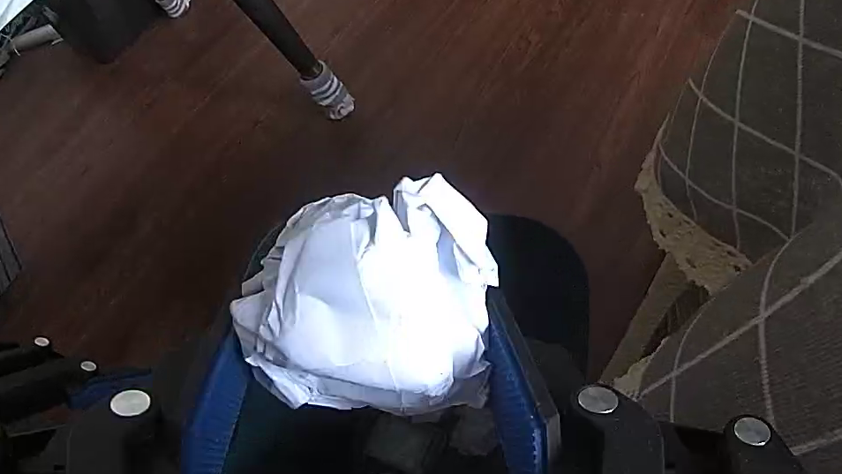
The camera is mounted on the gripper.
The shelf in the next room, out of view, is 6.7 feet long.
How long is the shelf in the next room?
6.7 feet
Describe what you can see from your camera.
My blue-lined gripper jaws are around a crumpled white ball, above a dark reddish-brown floor. A thin dark leg with a striped cover on its foot stands near the top, and grey-brown fabric with a pale line pattern hangs on the right.
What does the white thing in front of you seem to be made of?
Crumpled paper
What's the depth of the crumpled white paper ball at column 373, row 303 in this frame in cm?
~8.8 cm
Tell me how far into the scene the object at column 551, row 277 sits, measured from the camera. Report lengths in cm.
~31.7 cm
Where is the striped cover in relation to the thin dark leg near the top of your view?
The striped cover is on the bottom end of the dark leg.
With the gripper opened to 7.1 cm, will the crumpled white paper ball at column 373, row 303 fit between the fingers? Return a boolean.
true
